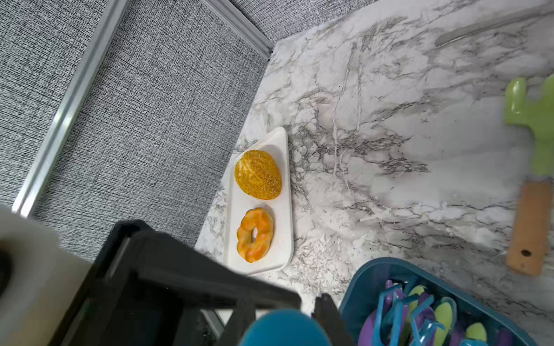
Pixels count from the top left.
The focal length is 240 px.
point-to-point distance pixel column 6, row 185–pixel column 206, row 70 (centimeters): 54.9
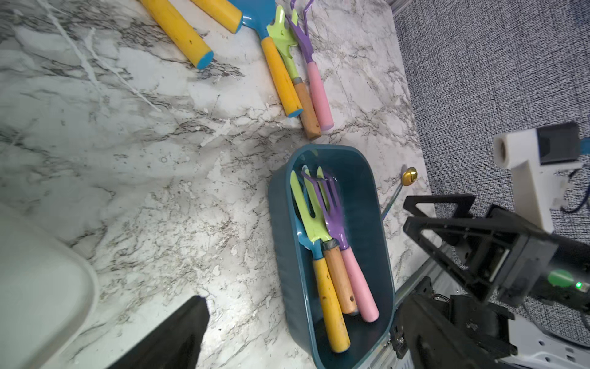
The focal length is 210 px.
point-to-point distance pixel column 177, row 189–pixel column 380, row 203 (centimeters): 37.0
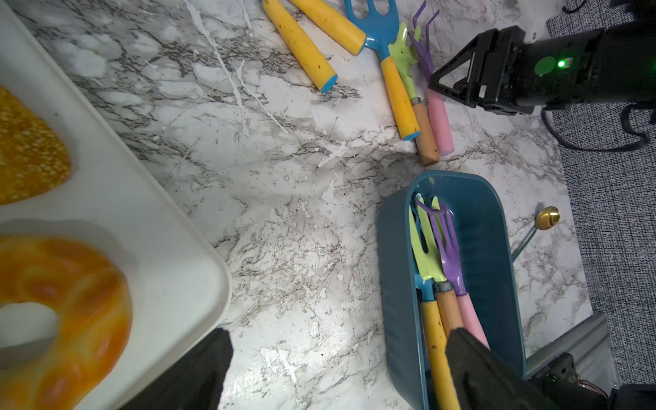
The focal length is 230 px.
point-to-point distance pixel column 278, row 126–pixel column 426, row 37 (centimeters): 29.7
